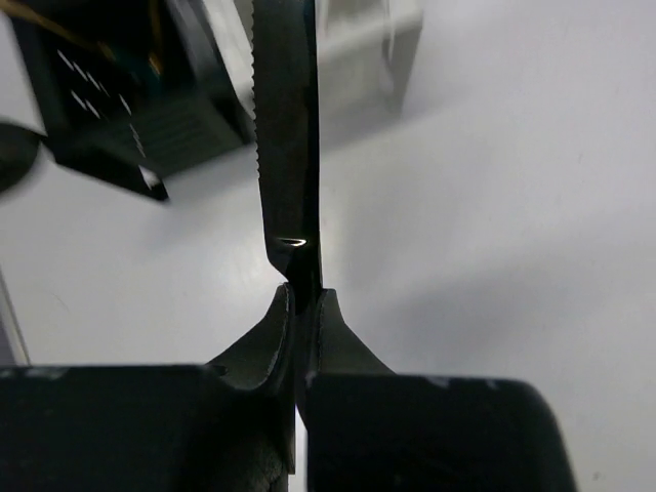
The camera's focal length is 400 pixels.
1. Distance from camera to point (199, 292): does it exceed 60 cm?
no
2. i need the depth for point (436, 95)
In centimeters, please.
33.2 cm
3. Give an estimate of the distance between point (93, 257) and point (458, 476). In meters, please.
0.384 m
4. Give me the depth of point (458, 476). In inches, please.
1.2 in
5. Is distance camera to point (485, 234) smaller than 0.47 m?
yes
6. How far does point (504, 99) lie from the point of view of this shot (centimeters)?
32.8 cm
